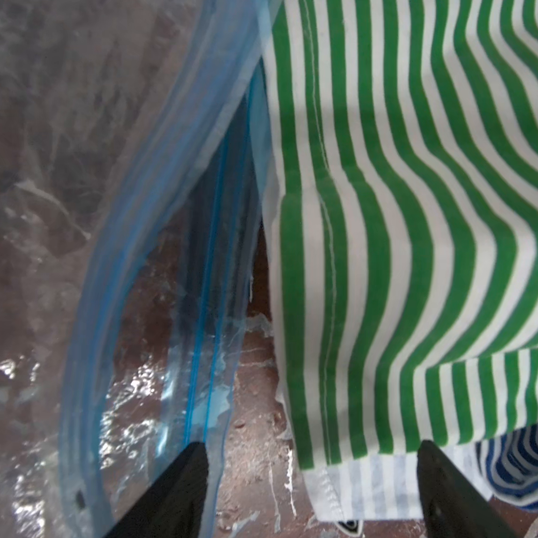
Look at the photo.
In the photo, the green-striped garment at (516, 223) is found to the right of the gripper.
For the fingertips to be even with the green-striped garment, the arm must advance 2 centimeters.
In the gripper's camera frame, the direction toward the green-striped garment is up.
